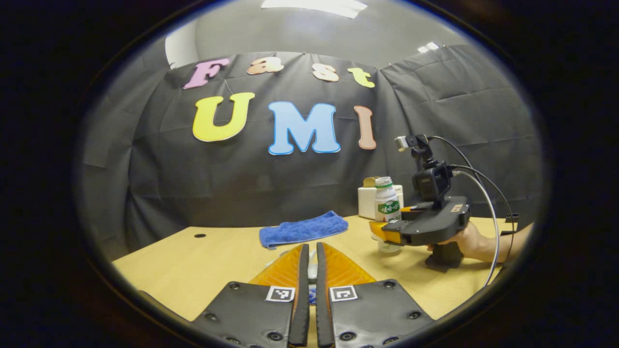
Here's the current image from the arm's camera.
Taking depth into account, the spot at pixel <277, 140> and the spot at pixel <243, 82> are 51.5 centimetres apart.
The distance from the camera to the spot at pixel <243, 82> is 70.4 centimetres.
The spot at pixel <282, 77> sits 76.6 centimetres from the camera.
